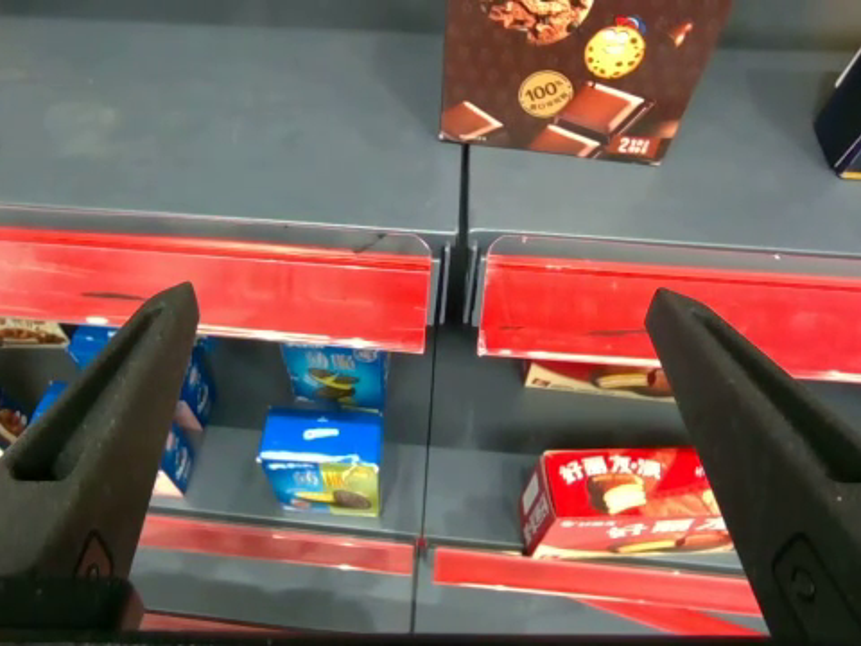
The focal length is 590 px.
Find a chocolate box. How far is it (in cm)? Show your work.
Location: (573, 72)
Endpoints: (443, 81), (696, 81)
Apparent size = 696 − 443 = 253 px
Real size ≈ 9.0 cm
Distance = focal length × real size ÷ apparent size = 590 × 9.0 ÷ 253 = 21.0 cm
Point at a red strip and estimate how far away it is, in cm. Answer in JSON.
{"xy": [341, 296], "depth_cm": 23.1}
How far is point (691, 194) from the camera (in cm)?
22.7
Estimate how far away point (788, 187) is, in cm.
22.8
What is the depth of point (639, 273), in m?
0.212
